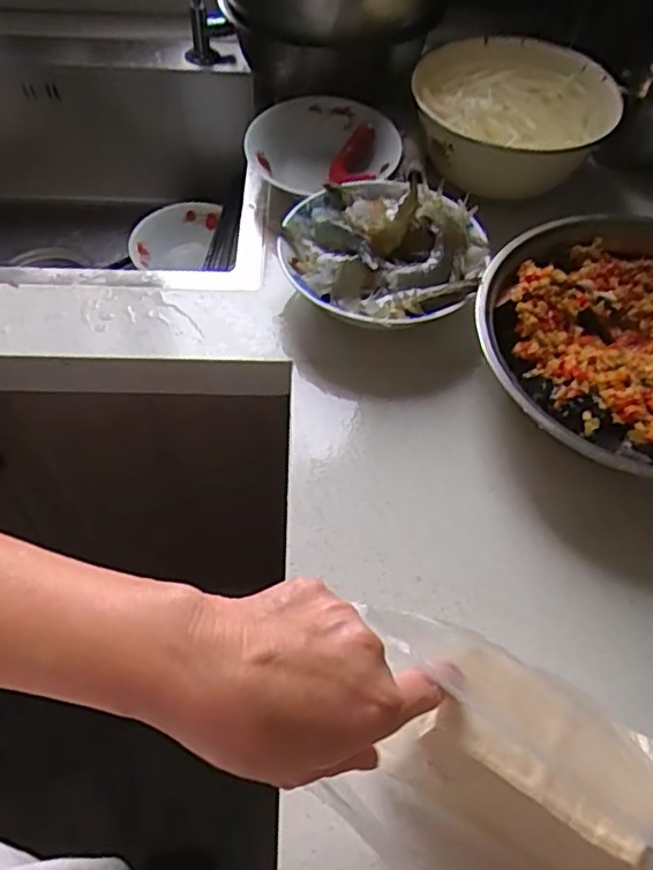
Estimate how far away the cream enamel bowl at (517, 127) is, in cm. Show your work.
Edges: (417, 114), (623, 114)
True size ≈ 21.1 cm
Apparent size = 623 - 417 = 206 px
Focal length ≈ 670 px
Depth = focal length * true size / apparent size = 670 * 21.1 / 206 = 68.6 cm
